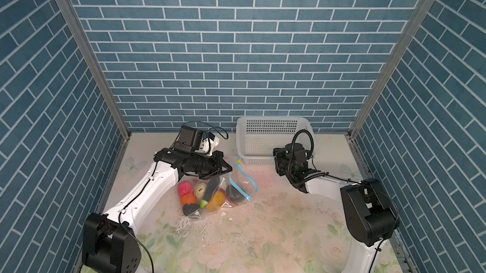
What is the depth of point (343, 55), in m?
0.955
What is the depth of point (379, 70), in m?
1.009
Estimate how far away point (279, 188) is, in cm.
103.0
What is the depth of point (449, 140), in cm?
72.1
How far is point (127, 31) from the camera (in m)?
0.882
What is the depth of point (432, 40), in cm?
78.8
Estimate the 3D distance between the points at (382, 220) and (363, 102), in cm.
78.7
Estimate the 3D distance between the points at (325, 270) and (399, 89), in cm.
75.1
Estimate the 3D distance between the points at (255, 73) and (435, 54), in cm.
61.1
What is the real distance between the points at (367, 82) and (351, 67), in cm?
13.2
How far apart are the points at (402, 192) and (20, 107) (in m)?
1.293
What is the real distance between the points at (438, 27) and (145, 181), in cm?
100.2
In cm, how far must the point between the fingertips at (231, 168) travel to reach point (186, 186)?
24.7
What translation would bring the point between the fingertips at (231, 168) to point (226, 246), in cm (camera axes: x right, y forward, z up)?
-1.9, 6.3, -28.7
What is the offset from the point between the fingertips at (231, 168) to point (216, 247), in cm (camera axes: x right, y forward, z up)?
-5.5, 5.7, -29.0
